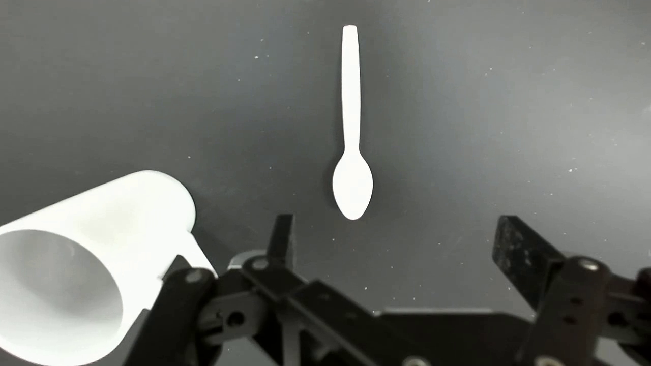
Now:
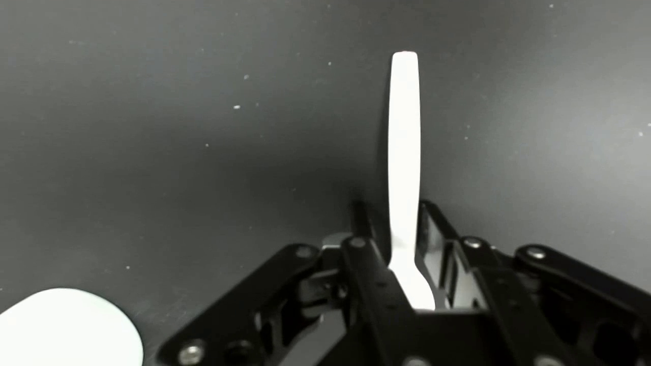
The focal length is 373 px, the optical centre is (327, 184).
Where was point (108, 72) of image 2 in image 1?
[184, 37]
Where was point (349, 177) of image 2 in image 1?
[320, 100]
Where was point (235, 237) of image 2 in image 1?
[253, 137]
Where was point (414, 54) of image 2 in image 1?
[354, 27]
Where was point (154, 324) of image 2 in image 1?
[202, 196]
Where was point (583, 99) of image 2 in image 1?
[451, 54]
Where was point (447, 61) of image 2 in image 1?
[373, 32]
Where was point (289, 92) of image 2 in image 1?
[285, 49]
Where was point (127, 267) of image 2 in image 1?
[188, 157]
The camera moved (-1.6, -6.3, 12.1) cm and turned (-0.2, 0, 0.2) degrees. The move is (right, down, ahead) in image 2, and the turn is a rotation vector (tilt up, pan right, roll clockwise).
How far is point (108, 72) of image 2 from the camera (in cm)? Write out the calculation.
Same point in image 1: (184, 37)
Lens distortion: small
Without the rotation = (184, 37) rotated by (0.2, 0, -0.2) degrees = (183, 36)
Shift in x = 183 - 108 = 75 px
Pixels from centre = 183 - 327 = -144 px
Depth = (focal length · move right - pixels from centre · move ahead) / shift = (373 · (-1.6) - (-144) · 12.1) / 75 = (-596.8 - (-1742.4)) / 75 = 1145.6 / 75 = 15.3 cm
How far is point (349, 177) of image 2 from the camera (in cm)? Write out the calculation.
Same point in image 1: (320, 100)
Lens distortion: small
Without the rotation = (320, 100) rotated by (0.2, 0, -0.2) degrees = (320, 99)
Shift in y = 99 - 177 = -78 px
Pixels from centre = 99 - 184 = -85 px
Depth = (focal length · move down - pixels from centre · move ahead) / shift = (373 · (-6.3) - (-85) · 12.1) / (-78) = (-2349.9 - (-1028.5)) / (-78) = -1321.4 / (-78) = 16.9 cm
